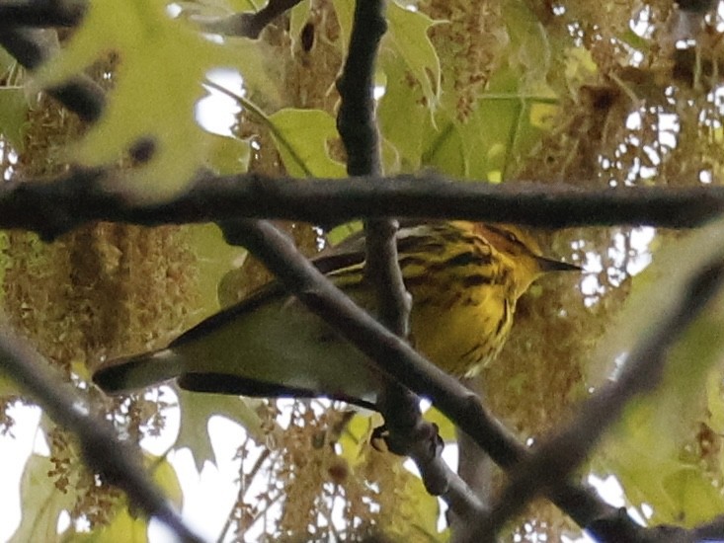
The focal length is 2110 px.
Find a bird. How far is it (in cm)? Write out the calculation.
Location: (321, 358)
Edge pixels: (104, 390), (578, 268)
Apparent size = √((578 − 104)² + (390 − 268)²) = 489 px
Physical size ≈ 12.3 cm
Depth = focal length × physical size ÷ apparent size = 2110 × 12.3 ÷ 489 = 53.1 cm
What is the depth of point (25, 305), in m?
0.422
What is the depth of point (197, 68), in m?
0.293
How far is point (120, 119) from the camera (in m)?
0.288
